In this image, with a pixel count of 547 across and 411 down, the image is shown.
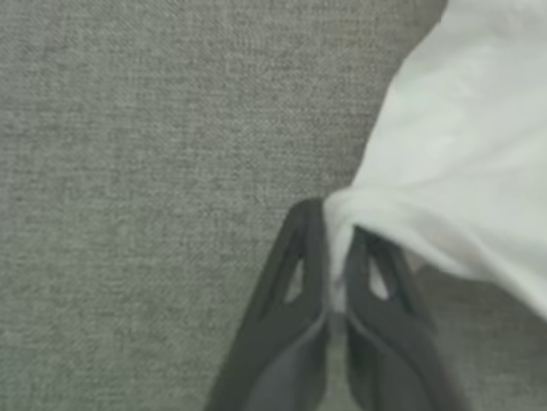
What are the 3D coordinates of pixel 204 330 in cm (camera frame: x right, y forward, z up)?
(-1.3, 12.2, -2.3)

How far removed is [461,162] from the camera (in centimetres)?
12.6

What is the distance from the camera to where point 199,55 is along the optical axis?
0.455 ft

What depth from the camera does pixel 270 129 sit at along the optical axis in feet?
0.440

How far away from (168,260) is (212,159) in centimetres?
2.2

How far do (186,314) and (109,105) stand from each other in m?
0.046

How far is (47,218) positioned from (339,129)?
0.200 ft

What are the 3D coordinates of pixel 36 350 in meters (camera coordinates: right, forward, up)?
(-0.043, 0.120, -0.026)

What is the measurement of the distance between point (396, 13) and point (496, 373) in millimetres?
80

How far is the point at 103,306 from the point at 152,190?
0.024 meters

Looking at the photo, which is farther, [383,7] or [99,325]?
[383,7]

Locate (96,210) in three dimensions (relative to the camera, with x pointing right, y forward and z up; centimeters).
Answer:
(-3.4, 12.8, -0.1)

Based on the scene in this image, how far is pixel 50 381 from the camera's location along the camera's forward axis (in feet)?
0.391

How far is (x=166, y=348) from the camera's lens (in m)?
0.121

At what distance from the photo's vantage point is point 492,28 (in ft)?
0.431

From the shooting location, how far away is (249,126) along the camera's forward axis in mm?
134

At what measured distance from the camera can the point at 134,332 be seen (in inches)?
4.80

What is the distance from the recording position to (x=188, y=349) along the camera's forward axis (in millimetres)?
121

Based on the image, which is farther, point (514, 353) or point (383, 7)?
point (383, 7)
